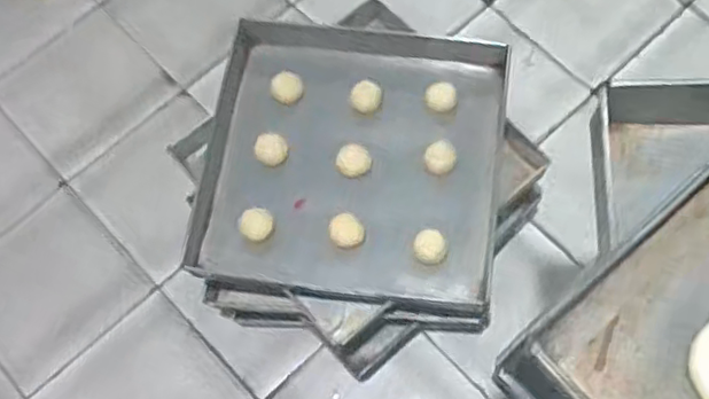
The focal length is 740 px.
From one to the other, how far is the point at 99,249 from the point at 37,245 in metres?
0.123

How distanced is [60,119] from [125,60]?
17.8 centimetres

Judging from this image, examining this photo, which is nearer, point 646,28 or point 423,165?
point 423,165

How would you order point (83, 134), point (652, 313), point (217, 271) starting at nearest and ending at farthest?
point (652, 313), point (217, 271), point (83, 134)

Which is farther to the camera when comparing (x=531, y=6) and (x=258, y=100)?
(x=531, y=6)

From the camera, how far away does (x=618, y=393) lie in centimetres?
44.7

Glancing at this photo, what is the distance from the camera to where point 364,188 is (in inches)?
46.77

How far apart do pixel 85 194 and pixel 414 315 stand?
723mm

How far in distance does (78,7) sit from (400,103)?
2.551ft

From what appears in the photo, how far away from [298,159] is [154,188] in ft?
1.430

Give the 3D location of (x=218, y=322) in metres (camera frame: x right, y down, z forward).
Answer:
(-0.250, 0.228, 1.368)

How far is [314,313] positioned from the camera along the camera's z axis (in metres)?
1.178

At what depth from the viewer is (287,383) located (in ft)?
4.388

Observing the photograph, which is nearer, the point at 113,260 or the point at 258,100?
the point at 258,100

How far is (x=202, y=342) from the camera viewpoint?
4.480ft

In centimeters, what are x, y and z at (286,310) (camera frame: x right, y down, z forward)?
(-10.9, 17.8, 118.5)

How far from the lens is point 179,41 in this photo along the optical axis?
1.573 m

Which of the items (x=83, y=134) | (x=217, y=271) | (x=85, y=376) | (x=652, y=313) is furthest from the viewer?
(x=83, y=134)

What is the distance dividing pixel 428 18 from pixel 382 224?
0.778m

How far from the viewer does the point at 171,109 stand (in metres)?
1.551

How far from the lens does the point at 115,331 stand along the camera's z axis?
1380 mm

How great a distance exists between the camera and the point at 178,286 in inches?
55.65

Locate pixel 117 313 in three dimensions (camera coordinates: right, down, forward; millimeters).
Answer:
(-441, 214, 1397)
